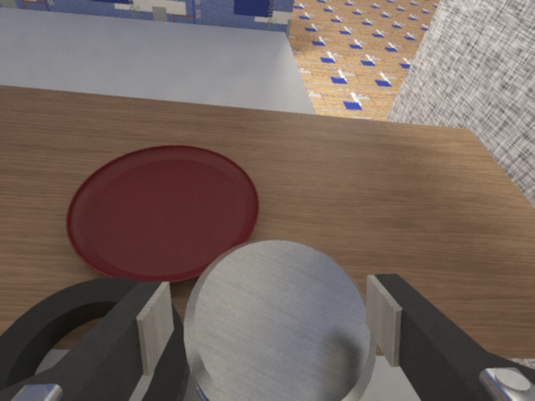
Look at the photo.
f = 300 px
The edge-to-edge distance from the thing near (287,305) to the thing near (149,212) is 0.042 m.
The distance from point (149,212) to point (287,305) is 0.196 m.
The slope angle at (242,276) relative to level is 0 deg.
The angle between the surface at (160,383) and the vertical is 90 deg.
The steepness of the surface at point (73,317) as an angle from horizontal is 90 deg.
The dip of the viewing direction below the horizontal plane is 47 deg.
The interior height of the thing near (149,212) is 0.010 m.
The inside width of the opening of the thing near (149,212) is 0.161 m.
